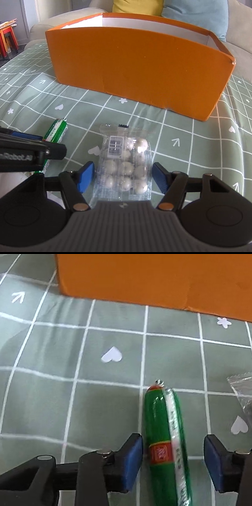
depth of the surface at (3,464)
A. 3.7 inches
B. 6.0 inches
B. 6.0 inches
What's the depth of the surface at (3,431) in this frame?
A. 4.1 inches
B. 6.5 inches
B. 6.5 inches
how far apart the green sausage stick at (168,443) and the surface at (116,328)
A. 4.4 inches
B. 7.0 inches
A. 4.4 inches
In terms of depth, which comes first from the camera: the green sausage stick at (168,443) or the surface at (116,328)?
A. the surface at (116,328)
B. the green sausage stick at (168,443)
B. the green sausage stick at (168,443)
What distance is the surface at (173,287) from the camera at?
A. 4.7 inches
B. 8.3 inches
B. 8.3 inches
